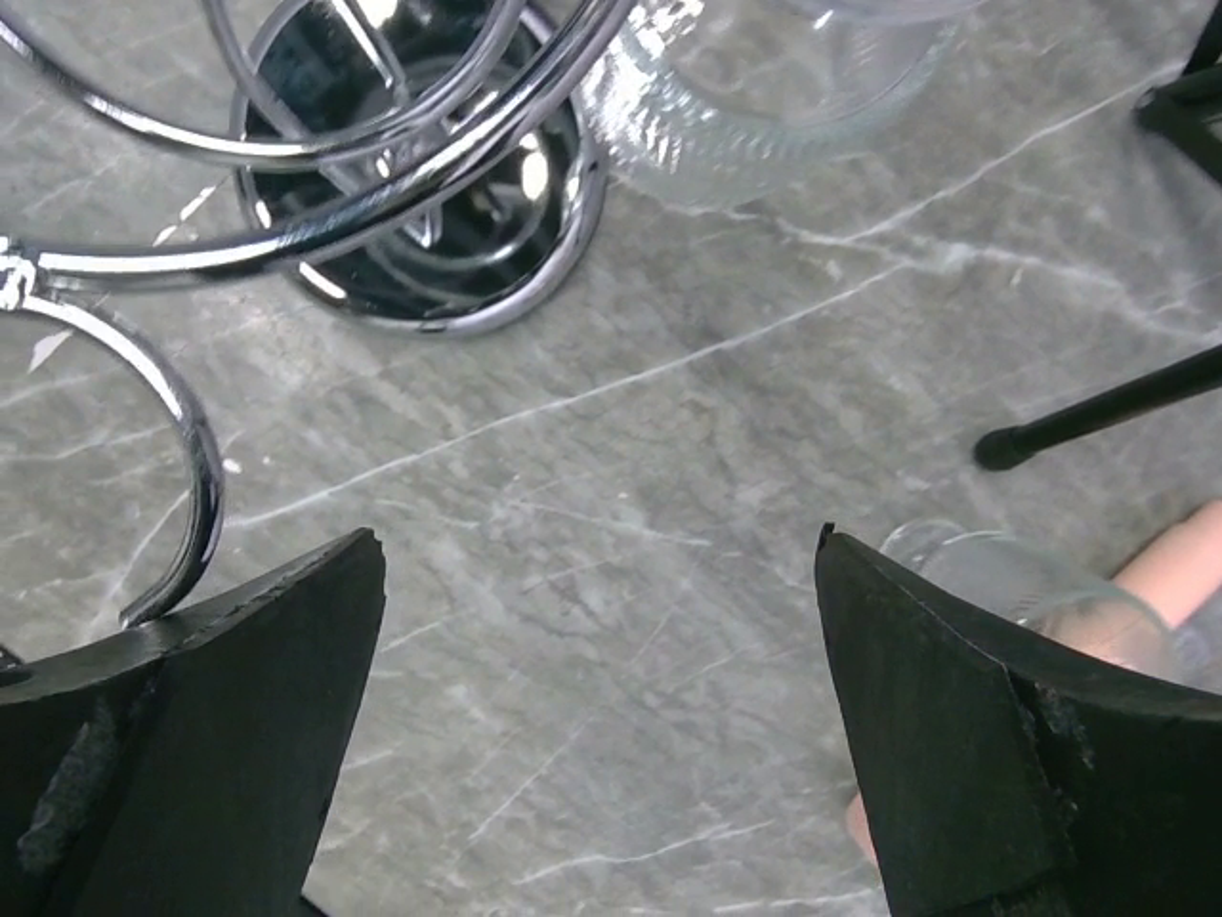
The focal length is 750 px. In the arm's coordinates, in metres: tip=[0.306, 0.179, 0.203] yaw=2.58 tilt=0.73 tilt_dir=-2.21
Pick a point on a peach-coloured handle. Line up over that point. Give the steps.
Peach-coloured handle: at (1173, 574)
Spot straight below the gripper: (588, 434)
Error right in the image ≈ 0.267 m
Error up in the image ≈ -0.064 m
Image right, in the arm's axes = (cos(yaw), sin(yaw)) = (cos(2.58), sin(2.58)) = (-0.846, 0.533)
Image up, in the arm's axes = (-sin(yaw), cos(yaw)) = (-0.533, -0.846)
Move = error right · image right + error up · image up = 0.267 · (-0.846, 0.533) + (-0.064) · (-0.533, -0.846) = (-0.192, 0.196) m
Goal = tip + move = (0.306, 0.179) + (-0.192, 0.196) = (0.114, 0.375) m
Length of the move = √((-0.192)² + 0.196²) = 0.274 m
Already lined up (within 0.02 m)? 0.274 ≥ 0.02, so no
